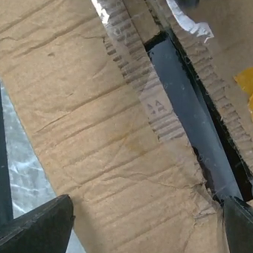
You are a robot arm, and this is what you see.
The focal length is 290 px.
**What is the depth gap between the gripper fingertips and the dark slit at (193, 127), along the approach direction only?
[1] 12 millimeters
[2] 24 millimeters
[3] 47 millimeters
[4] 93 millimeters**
2

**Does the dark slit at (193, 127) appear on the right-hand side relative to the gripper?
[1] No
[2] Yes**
2

